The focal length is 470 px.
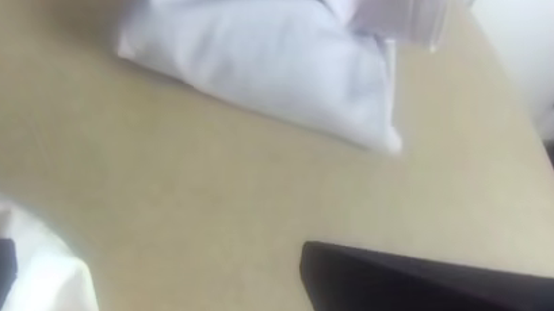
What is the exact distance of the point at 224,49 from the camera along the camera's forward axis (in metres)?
0.233

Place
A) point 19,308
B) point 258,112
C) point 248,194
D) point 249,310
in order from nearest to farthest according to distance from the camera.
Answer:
point 19,308, point 249,310, point 248,194, point 258,112

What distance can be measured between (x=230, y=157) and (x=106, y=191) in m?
0.071

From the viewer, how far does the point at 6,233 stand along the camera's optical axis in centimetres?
16.3

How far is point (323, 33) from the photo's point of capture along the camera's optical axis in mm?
250

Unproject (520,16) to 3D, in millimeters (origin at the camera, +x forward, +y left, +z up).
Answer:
(848, -526, 271)

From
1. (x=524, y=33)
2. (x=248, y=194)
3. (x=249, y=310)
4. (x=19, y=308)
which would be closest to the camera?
(x=19, y=308)

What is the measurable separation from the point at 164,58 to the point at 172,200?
0.247 ft

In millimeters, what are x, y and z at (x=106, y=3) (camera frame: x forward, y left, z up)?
(301, 118, 109)

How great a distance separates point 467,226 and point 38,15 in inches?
12.48

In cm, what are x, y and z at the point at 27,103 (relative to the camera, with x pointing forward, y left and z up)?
(24.6, 14.6, 3.1)

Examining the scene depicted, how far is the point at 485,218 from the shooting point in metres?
0.276

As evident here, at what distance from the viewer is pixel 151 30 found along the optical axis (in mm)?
223

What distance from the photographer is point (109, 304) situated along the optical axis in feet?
0.665

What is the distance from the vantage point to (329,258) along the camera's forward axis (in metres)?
0.101

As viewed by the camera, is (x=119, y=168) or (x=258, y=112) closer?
(x=119, y=168)

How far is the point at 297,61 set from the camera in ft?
0.787

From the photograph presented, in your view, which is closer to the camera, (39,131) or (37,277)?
(37,277)

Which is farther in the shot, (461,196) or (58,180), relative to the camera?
(461,196)

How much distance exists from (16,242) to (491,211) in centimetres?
27.0

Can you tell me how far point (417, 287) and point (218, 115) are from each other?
211 mm

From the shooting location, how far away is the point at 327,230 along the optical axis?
249 millimetres

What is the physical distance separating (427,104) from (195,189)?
0.171m
